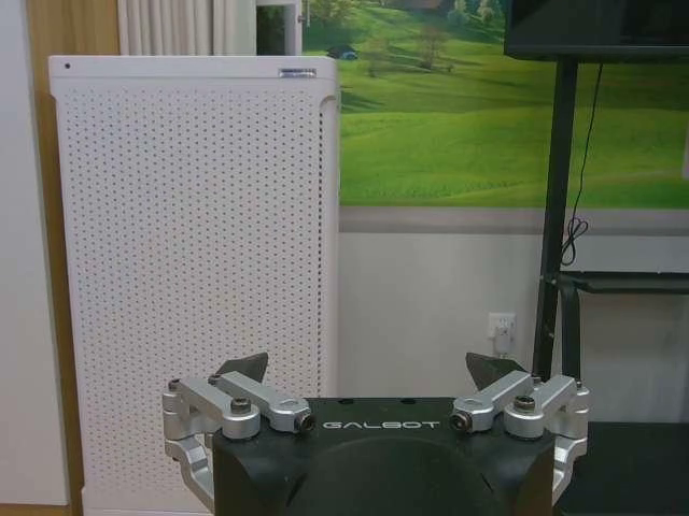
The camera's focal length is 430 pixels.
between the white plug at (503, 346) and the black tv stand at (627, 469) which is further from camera The white plug
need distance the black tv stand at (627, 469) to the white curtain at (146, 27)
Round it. 177 cm
